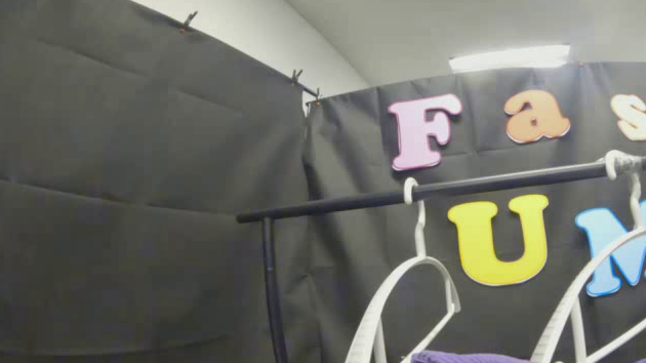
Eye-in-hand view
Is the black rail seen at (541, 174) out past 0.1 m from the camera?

yes

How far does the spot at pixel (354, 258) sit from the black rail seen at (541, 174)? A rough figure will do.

approximately 0.83 m

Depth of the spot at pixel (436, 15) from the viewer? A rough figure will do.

approximately 2.08 m

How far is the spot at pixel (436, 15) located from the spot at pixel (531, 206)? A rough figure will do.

approximately 1.95 m

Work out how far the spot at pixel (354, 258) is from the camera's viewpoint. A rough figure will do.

approximately 1.03 m

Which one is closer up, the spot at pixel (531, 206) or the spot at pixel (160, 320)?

the spot at pixel (160, 320)

